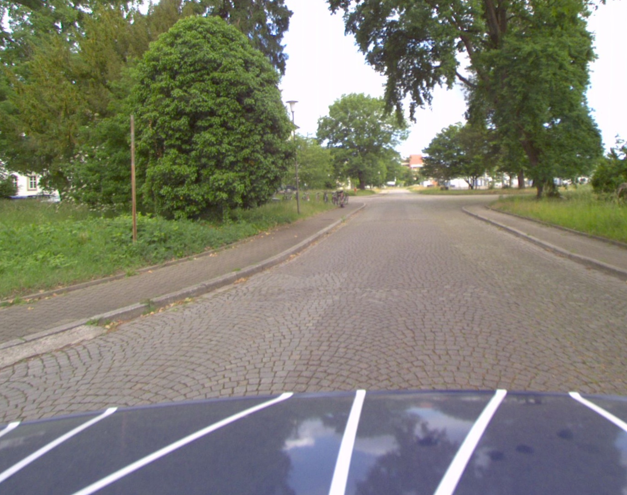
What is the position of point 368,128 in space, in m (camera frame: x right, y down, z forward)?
(10.14, -21.24, 71.35)

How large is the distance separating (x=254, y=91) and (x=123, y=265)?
22.0 feet

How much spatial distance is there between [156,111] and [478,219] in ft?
43.9

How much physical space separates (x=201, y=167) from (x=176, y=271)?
15.6 ft

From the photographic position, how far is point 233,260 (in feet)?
32.9

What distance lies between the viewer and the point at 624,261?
25.2ft

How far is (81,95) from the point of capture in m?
20.5

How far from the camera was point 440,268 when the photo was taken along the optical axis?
7.89 meters

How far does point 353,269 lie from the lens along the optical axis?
8.48 meters

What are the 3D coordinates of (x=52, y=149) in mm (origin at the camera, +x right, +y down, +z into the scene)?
(-11685, -4563, 19953)

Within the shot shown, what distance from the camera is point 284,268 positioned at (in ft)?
30.8

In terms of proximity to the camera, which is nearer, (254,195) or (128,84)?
(254,195)

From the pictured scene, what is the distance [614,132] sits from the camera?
15848 mm

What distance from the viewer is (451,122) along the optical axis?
64.2m

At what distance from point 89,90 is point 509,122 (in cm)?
2104

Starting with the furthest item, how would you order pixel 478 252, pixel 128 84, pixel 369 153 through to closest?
pixel 369 153, pixel 128 84, pixel 478 252

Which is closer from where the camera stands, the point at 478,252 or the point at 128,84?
the point at 478,252

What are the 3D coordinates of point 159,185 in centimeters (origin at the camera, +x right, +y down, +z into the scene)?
(-434, -185, 1242)

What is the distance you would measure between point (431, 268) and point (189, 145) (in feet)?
27.2

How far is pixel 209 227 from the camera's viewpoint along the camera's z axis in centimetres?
1349

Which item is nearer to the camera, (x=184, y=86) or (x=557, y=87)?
(x=184, y=86)

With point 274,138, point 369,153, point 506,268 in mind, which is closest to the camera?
point 506,268

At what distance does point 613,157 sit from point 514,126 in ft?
21.5
